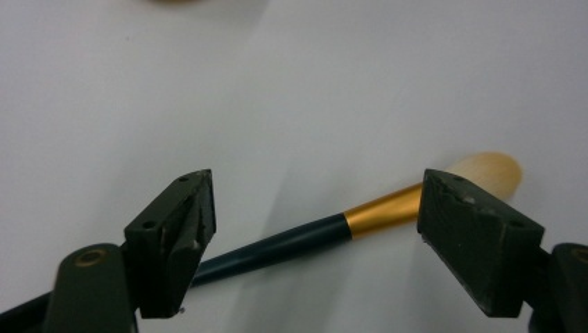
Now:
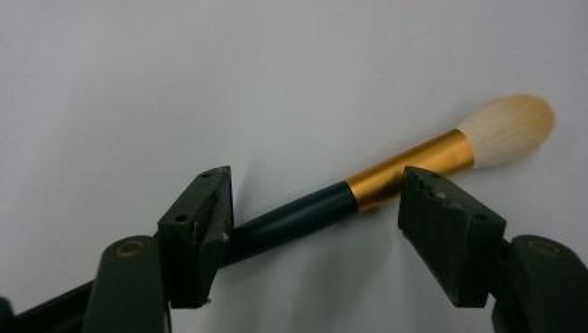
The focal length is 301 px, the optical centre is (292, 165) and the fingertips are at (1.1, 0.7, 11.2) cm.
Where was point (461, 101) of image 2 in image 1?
[445, 151]
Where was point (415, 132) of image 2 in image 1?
[405, 176]
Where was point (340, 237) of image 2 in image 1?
[335, 259]
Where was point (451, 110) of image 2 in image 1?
[436, 159]
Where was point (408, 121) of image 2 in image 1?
[399, 166]
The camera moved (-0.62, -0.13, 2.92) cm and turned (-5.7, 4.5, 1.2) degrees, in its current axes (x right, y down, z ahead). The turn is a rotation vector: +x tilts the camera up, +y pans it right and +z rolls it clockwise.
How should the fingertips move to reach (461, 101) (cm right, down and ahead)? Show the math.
Same point in image 1: (445, 151)
Lens distortion: small
With the camera's turn undone = (445, 151) rotated by (5.7, -4.5, -1.2) degrees = (417, 119)
Parallax in x = 417 − 461 = -44 px
Pixels from centre = 417 − 292 = 125 px
Depth = (focal length × move right − pixels from centre × move ahead) ÷ parallax = (301 × (-0.62) − 125 × 2.92) ÷ (-44) = (-186.62 − 365) ÷ (-44) = -551.62 ÷ (-44) = 12.5 cm
Right of the camera = (x − centre x) × depth ÷ focal length = (461 − 292) × 12.5 ÷ 301 = 7.0 cm
Down from the camera = (y − centre y) × depth ÷ focal length = (101 − 165) × 12.5 ÷ 301 = -2.7 cm
From the fingertips = (right, down, depth) − fingertips = (7.0, -2.7, 12.5) − (1.1, 0.7, 11.2) = (5.9, -3.4, 1.3) cm
Between the fingers? no
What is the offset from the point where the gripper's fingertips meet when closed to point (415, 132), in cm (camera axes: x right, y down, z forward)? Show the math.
Same point in image 1: (405, 176)
Lens distortion: small
With the camera's turn undone = (405, 176) rotated by (5.7, -4.5, -1.2) degrees = (379, 144)
Parallax in x = 379 − 415 = -36 px
Pixels from centre = 379 − 292 = 87 px
Depth = (focal length × move right − pixels from centre × move ahead) ÷ parallax = (301 × (-0.62) − 87 × 2.92) ÷ (-36) = (-186.62 − 254.04) ÷ (-36) = -440.66 ÷ (-36) = 12.2 cm
Right of the camera = (x − centre x) × depth ÷ focal length = (415 − 292) × 12.2 ÷ 301 = 5.0 cm
Down from the camera = (y − centre y) × depth ÷ focal length = (132 − 165) × 12.2 ÷ 301 = -1.3 cm
From the fingertips = (right, down, depth) − fingertips = (5.0, -1.3, 12.2) − (1.1, 0.7, 11.2) = (3.9, -2.0, 1.0) cm
Between the fingers? no
